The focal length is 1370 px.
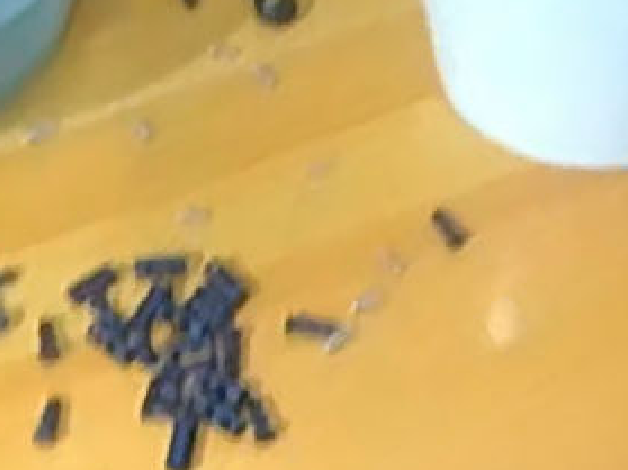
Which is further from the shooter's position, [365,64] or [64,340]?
[365,64]

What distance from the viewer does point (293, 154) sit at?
0.50 m

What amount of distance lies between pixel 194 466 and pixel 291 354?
0.05 m

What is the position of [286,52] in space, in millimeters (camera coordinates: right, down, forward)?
(-10, -70, 529)

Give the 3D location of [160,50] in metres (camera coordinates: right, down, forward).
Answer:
(-0.059, -0.071, 0.535)

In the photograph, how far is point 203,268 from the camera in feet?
1.53

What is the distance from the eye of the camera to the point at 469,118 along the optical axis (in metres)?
0.50

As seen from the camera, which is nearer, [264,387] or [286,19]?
[264,387]

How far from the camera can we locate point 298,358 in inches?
17.66

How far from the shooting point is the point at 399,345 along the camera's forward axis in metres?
0.45

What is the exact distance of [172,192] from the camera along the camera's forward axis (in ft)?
1.61

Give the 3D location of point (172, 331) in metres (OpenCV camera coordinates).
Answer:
(-0.047, 0.032, 0.455)

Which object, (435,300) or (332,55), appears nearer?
(435,300)

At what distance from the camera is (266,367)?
44.6 centimetres

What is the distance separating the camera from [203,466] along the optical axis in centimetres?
42.7

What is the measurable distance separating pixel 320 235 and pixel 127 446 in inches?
3.98

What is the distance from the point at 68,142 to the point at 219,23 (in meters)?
0.08

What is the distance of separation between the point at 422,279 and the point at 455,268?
0.01 metres

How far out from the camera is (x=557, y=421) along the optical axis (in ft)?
1.45

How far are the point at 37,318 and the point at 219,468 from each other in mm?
85

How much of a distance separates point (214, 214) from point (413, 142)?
0.08 meters
